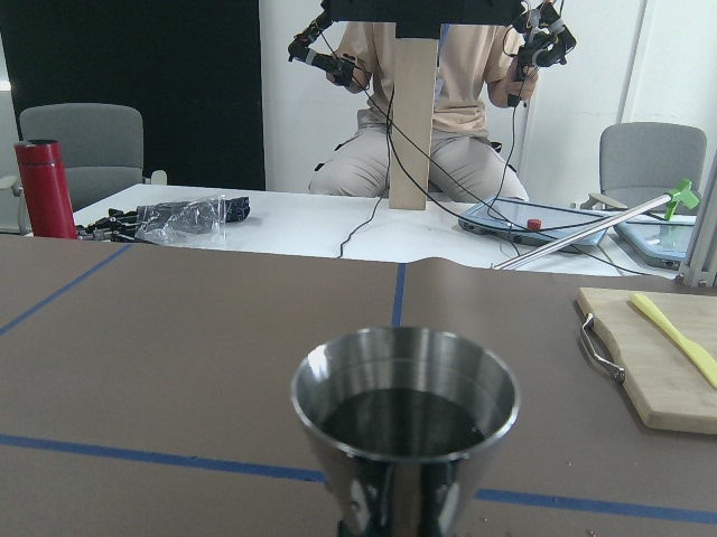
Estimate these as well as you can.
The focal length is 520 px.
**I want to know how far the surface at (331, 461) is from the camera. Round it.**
Estimated at 8 inches.

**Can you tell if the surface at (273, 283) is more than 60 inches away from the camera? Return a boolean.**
False

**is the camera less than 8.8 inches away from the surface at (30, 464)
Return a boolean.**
False

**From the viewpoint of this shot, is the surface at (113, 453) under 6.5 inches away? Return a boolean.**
False

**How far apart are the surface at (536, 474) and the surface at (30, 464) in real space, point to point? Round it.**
Straight line: 14 inches.

